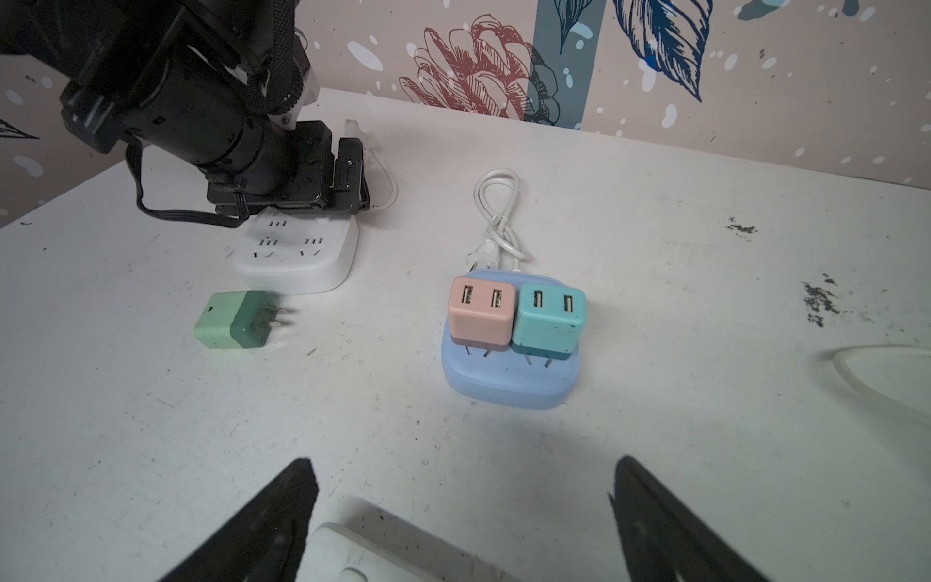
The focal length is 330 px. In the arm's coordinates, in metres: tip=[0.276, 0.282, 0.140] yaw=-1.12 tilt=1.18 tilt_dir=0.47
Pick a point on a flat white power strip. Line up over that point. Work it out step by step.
Flat white power strip: pixel (362, 554)
Going straight down, the gripper lands at: (473, 530)
Error right in the picture ≈ -0.054 m
Error up in the picture ≈ -0.011 m
Picture right, in the arm's axes = (cos(yaw), sin(yaw)) = (cos(-1.12), sin(-1.12)) = (0.436, -0.900)
Picture up, in the arm's axes = (-sin(yaw), cos(yaw)) = (0.900, 0.436)
Move = error right × picture right + error up × picture up = -0.054 × (0.436, -0.900) + (-0.011) × (0.900, 0.436) = (-0.033, 0.044) m
New position = tip + move = (0.276, 0.282) + (-0.033, 0.044) = (0.243, 0.326) m
Length of the move = √((-0.033)² + 0.044²) = 0.055 m
Lined up already (within 0.02 m)? 0.055 ≥ 0.02, so no
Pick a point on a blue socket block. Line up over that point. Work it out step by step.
Blue socket block: pixel (508, 383)
Going straight down, the gripper lands at: (473, 530)
Error right in the picture ≈ 0.027 m
Error up in the picture ≈ 0.071 m
Picture right, in the arm's axes = (cos(yaw), sin(yaw)) = (cos(-1.12), sin(-1.12)) = (0.436, -0.900)
Picture up, in the arm's axes = (-sin(yaw), cos(yaw)) = (0.900, 0.436)
Move = error right × picture right + error up × picture up = 0.027 × (0.436, -0.900) + 0.071 × (0.900, 0.436) = (0.076, 0.007) m
New position = tip + move = (0.276, 0.282) + (0.076, 0.007) = (0.352, 0.289) m
Length of the move = √(0.076² + 0.007²) = 0.076 m
Lined up already (within 0.02 m)? 0.076 ≥ 0.02, so no
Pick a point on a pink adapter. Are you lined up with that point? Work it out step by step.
Pink adapter: pixel (481, 314)
Going straight down, the gripper lands at: (473, 530)
Error right in the picture ≈ 0.010 m
Error up in the picture ≈ 0.091 m
Picture right, in the arm's axes = (cos(yaw), sin(yaw)) = (cos(-1.12), sin(-1.12)) = (0.436, -0.900)
Picture up, in the arm's axes = (-sin(yaw), cos(yaw)) = (0.900, 0.436)
Move = error right × picture right + error up × picture up = 0.010 × (0.436, -0.900) + 0.091 × (0.900, 0.436) = (0.086, 0.031) m
New position = tip + move = (0.276, 0.282) + (0.086, 0.031) = (0.362, 0.313) m
Length of the move = √(0.086² + 0.031²) = 0.091 m
Lined up (within 0.02 m)? 0.091 ≥ 0.02, so no
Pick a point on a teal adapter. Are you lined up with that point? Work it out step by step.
Teal adapter: pixel (549, 323)
Going straight down, the gripper lands at: (473, 530)
Error right in the picture ≈ 0.050 m
Error up in the picture ≈ 0.087 m
Picture right, in the arm's axes = (cos(yaw), sin(yaw)) = (cos(-1.12), sin(-1.12)) = (0.436, -0.900)
Picture up, in the arm's axes = (-sin(yaw), cos(yaw)) = (0.900, 0.436)
Move = error right × picture right + error up × picture up = 0.050 × (0.436, -0.900) + 0.087 × (0.900, 0.436) = (0.100, -0.007) m
New position = tip + move = (0.276, 0.282) + (0.100, -0.007) = (0.376, 0.275) m
Length of the move = √(0.100² + (-0.007)²) = 0.100 m
Lined up (within 0.02 m)? 0.100 ≥ 0.02, so no
